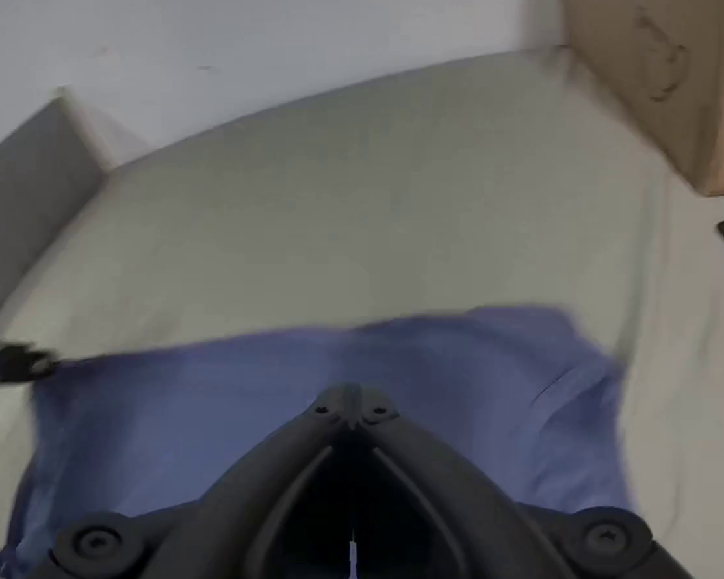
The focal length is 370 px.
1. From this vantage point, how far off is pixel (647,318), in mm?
approx. 258 millimeters
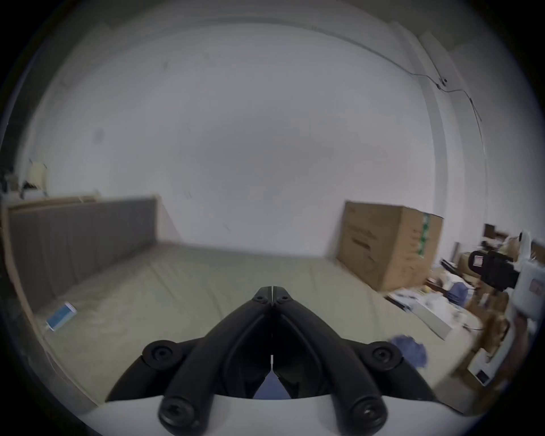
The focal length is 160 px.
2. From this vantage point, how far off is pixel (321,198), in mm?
approx. 1222 millimeters
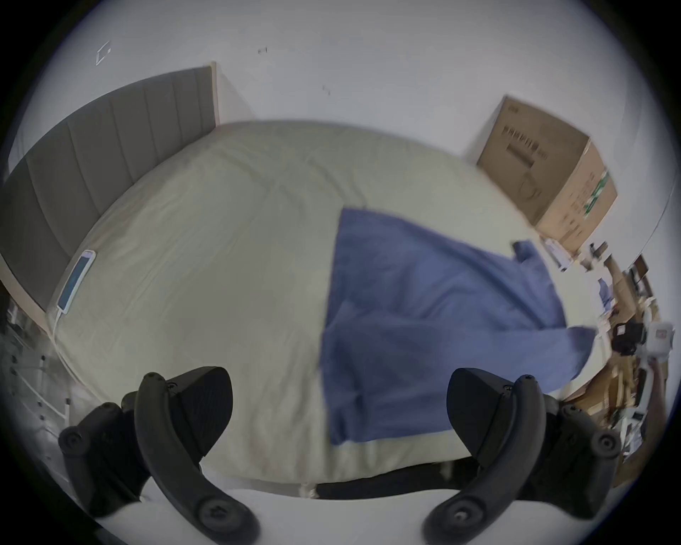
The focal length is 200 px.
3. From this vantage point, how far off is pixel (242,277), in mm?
approx. 253 millimeters
